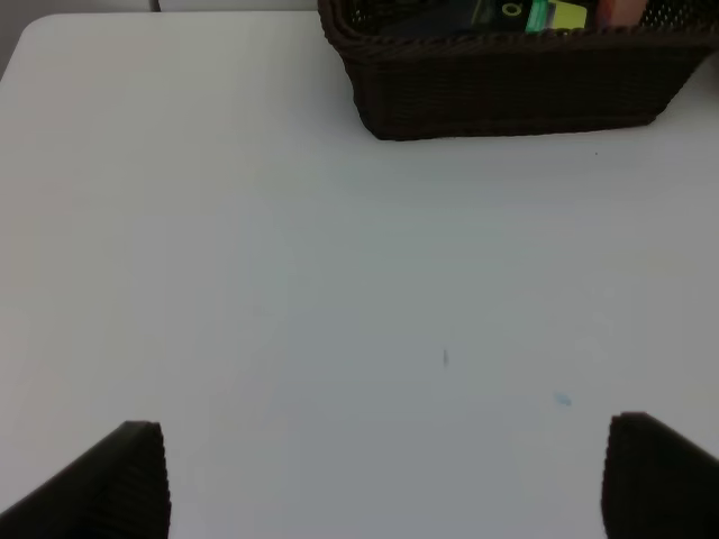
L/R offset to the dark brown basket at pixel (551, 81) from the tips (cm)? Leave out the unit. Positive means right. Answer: +13.0
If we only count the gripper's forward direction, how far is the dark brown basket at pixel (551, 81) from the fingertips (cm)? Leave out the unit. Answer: 39.8
